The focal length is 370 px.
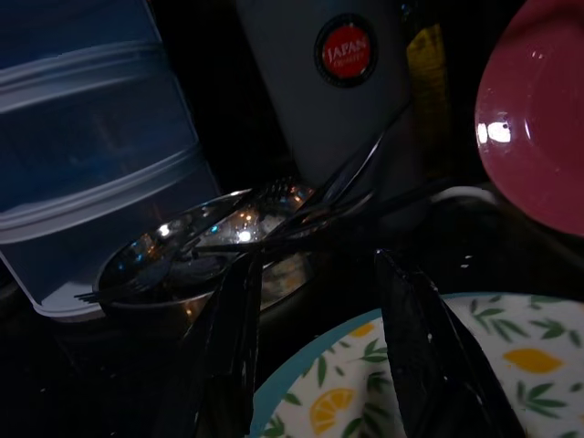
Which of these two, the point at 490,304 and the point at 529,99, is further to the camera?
the point at 529,99

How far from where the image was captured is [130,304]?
24.2cm

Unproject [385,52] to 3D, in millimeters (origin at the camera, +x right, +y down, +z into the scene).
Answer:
(75, -132, 283)

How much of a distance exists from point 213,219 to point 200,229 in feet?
0.052

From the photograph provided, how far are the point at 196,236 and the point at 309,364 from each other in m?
0.193

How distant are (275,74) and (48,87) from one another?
19.3 centimetres

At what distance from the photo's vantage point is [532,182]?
0.794 feet

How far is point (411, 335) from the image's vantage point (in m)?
0.080

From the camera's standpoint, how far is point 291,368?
17.7cm

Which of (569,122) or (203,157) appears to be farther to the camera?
(203,157)

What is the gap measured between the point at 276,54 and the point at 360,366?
244mm

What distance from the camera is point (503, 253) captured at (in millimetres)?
266

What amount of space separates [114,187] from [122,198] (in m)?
0.013

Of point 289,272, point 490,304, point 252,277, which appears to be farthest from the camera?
point 289,272

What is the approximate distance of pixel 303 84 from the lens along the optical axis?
0.300 m

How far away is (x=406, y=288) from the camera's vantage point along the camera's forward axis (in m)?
0.086

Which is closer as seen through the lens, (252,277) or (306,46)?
(252,277)

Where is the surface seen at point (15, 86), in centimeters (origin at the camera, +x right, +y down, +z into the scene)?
(-22.7, -11.2, 29.9)

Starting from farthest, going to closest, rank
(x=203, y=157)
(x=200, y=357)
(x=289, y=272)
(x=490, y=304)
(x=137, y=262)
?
1. (x=203, y=157)
2. (x=137, y=262)
3. (x=289, y=272)
4. (x=490, y=304)
5. (x=200, y=357)

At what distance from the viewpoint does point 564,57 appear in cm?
24.0

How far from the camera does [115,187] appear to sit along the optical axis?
13.80 inches

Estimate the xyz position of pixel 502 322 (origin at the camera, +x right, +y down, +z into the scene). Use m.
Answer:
(0.101, 0.048, 0.172)

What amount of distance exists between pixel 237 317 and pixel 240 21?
0.956ft
